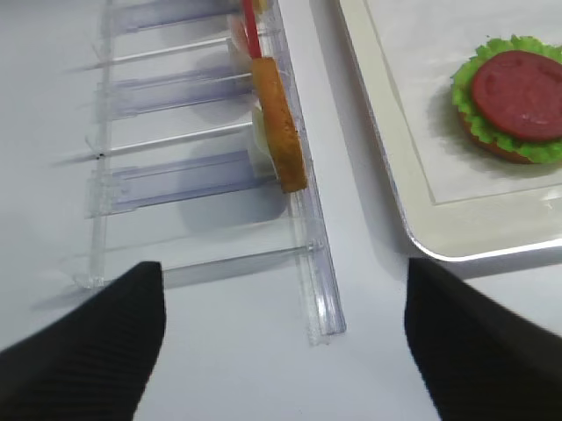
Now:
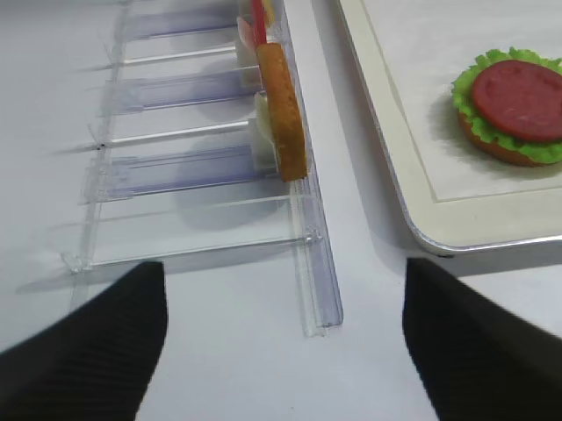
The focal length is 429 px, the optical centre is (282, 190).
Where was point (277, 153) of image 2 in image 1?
[276, 171]
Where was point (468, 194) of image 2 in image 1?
[466, 195]
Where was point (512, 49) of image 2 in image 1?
[514, 37]
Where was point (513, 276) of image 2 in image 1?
[509, 279]
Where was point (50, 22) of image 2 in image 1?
[34, 16]
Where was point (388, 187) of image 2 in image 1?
[387, 189]
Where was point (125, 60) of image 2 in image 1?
[114, 58]
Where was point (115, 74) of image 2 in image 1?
[106, 74]
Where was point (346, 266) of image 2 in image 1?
[348, 274]
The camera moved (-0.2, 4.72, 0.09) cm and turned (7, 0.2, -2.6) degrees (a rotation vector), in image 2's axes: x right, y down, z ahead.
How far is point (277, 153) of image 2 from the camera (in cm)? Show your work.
In image 1: (276, 171)
Lens distortion: small
With the camera's turn undone = (276, 171) rotated by (-7, -0.2, 2.6) degrees = (274, 223)
Disparity in y = 223 - 153 = 70 px
Pixels from centre = 223 - 190 = 33 px
Depth = (focal length * move down - pixels from centre * move ahead) / disparity = (429 * 4.72 - 33 * 0.09) / 70 = (2024.88 - 2.97) / 70 = 2021.91 / 70 = 28.9 cm
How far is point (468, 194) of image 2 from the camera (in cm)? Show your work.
In image 1: (466, 195)
Lens distortion: small
With the camera's turn undone = (466, 195) rotated by (-7, -0.2, 2.6) degrees = (464, 256)
Disparity in y = 256 - 194 = 62 px
Pixels from centre = 256 - 190 = 66 px
Depth = (focal length * move down - pixels from centre * move ahead) / disparity = (429 * 4.72 - 66 * 0.09) / 62 = (2024.88 - 5.94) / 62 = 2018.94 / 62 = 32.6 cm
